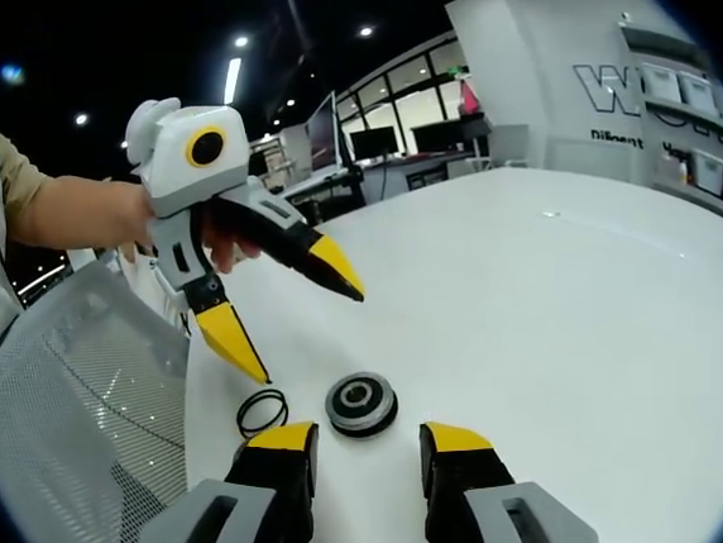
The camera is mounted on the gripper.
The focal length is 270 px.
[request] Which of these two is further from the camera: the point at (x=478, y=139), the point at (x=196, y=423)?
[reply] Given the point at (x=478, y=139) and the point at (x=196, y=423), the farther one from the lens is the point at (x=478, y=139).
[request] Which of these two is further from the camera: the point at (x=199, y=251), the point at (x=460, y=223)?
[reply] Given the point at (x=199, y=251) and the point at (x=460, y=223), the farther one from the lens is the point at (x=460, y=223).
[request] How far into the scene is the point at (x=589, y=333), counting from the camera? (in centimetres)
[reply] In camera coordinates, the point at (x=589, y=333) has a depth of 15 cm.
